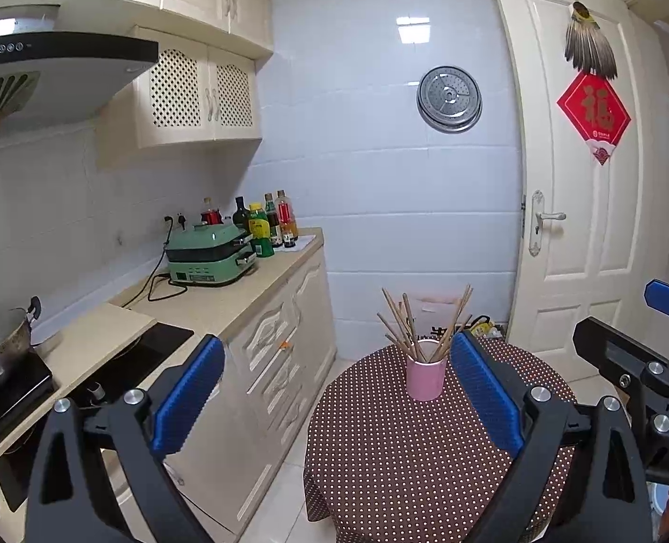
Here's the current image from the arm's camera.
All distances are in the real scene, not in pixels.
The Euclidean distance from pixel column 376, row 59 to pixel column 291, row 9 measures 53.5 cm.
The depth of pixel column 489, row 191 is 110.3 cm.
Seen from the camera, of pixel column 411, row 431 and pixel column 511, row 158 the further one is pixel column 511, row 158.
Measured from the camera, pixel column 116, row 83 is 49.9 cm away.
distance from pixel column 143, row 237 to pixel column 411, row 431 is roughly 116.7 cm
